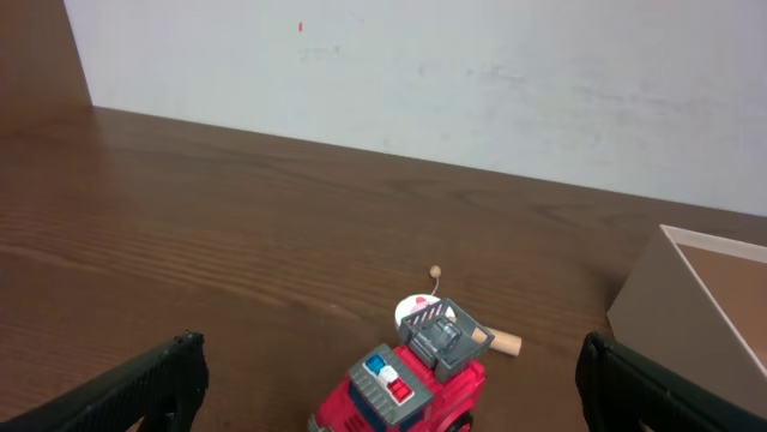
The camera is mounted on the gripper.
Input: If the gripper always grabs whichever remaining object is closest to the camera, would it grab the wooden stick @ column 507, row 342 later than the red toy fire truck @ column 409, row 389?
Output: Yes.
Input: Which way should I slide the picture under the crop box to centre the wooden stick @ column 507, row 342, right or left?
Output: Left.
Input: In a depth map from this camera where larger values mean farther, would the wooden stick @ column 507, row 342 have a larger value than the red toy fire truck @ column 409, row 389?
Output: Yes.
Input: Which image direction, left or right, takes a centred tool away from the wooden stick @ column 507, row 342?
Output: Left.
